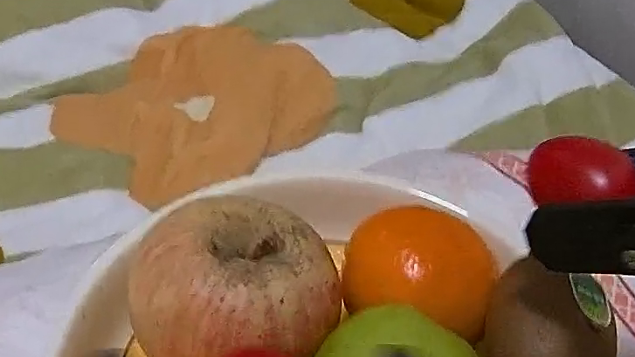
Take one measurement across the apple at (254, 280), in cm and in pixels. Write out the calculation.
Actual size: about 6.8 cm
Edges: (129, 310), (333, 262)
Size in pixels = sqrt((333 - 129)^2 + (310 - 262)^2) = 210 px
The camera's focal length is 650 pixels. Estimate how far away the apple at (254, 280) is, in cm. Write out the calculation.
Depth = focal length * actual size / size in pixels = 650 * 6.8 / 210 = 21.0 cm
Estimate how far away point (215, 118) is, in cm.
61.3
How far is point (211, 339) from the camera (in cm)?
19.1
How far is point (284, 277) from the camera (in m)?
0.20
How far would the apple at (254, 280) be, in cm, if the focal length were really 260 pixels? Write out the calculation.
Depth = focal length * actual size / size in pixels = 260 * 6.8 / 210 = 8.4 cm
